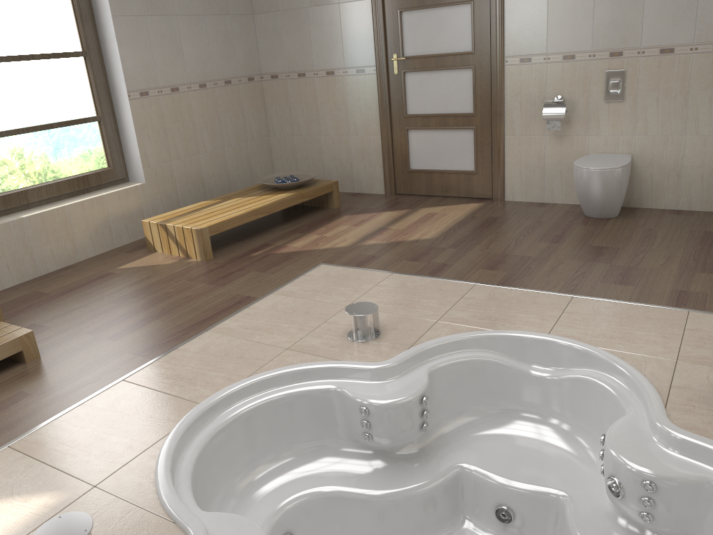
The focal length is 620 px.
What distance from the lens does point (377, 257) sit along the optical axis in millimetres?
3811

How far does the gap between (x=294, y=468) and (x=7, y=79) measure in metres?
3.13

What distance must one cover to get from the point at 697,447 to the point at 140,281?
10.00 feet

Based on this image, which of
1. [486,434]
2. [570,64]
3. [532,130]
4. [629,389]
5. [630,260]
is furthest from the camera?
[532,130]

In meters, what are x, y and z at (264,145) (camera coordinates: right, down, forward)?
(-0.86, -1.14, 5.78)

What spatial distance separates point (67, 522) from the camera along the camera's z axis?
5.31 ft

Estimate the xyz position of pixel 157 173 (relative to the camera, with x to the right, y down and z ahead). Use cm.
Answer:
(-153, -73, 476)

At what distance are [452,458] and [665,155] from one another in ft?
9.10

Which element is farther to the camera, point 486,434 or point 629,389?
point 486,434

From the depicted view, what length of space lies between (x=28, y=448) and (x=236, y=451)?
73cm

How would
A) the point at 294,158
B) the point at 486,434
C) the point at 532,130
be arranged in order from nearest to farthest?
the point at 486,434 < the point at 532,130 < the point at 294,158

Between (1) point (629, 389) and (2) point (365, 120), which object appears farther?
(2) point (365, 120)

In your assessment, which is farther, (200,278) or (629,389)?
(200,278)

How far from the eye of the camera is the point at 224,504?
2.32 metres

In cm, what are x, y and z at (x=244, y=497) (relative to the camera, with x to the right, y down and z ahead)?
(-44, 89, 239)

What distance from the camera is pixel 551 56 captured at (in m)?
4.30

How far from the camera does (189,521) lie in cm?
174

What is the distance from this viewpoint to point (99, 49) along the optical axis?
4.43m

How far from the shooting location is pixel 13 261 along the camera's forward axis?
12.7 feet

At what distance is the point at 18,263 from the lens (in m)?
3.91

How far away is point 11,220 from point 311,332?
7.37ft

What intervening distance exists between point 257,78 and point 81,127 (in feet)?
5.79

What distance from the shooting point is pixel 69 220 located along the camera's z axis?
4173 mm
